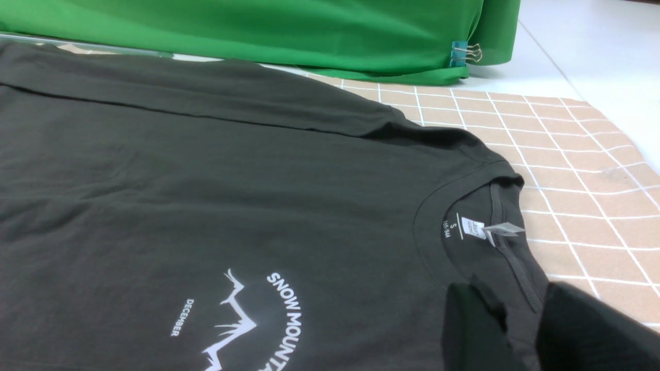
- Pick the nearer of point x=170, y=153 and point x=40, y=306. Format: JSON
- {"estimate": "point x=40, y=306"}
- Of point x=314, y=332 and point x=602, y=140, which is a longer way from the camera? Format: JSON
- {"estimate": "point x=602, y=140"}
- Distance, point x=314, y=332 to point x=203, y=159, in metres? Format: JSON
- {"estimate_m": 0.221}
